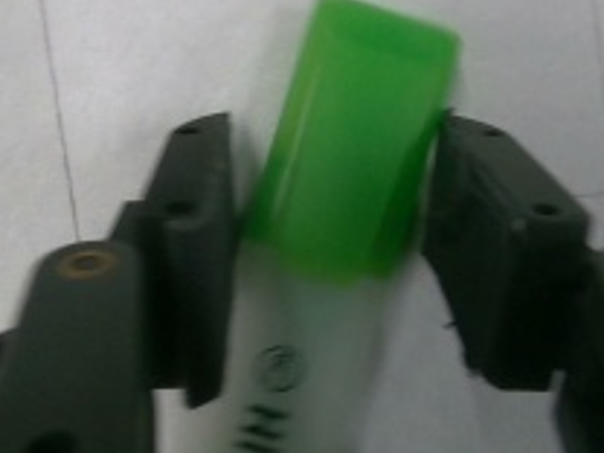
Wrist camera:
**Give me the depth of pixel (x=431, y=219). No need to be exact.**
4 inches.

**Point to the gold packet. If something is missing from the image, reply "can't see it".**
can't see it

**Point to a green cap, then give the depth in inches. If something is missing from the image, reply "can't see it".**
(x=349, y=135), 4 inches

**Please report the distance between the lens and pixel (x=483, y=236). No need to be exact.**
3 inches.

